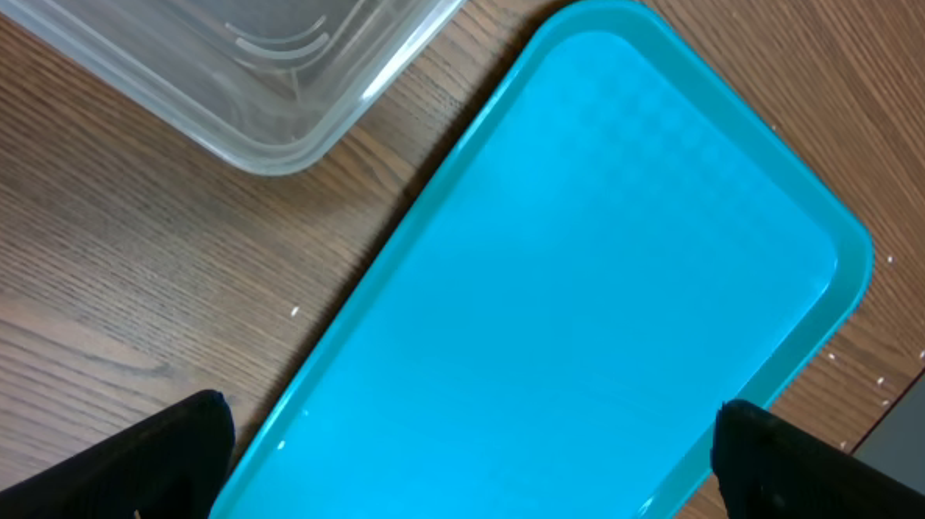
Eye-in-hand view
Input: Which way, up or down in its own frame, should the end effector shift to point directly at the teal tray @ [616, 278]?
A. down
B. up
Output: A.
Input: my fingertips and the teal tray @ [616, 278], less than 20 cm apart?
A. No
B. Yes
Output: A.
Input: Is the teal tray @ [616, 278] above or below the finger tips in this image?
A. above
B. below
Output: A.
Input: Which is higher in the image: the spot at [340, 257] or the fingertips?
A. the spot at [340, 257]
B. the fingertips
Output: A.
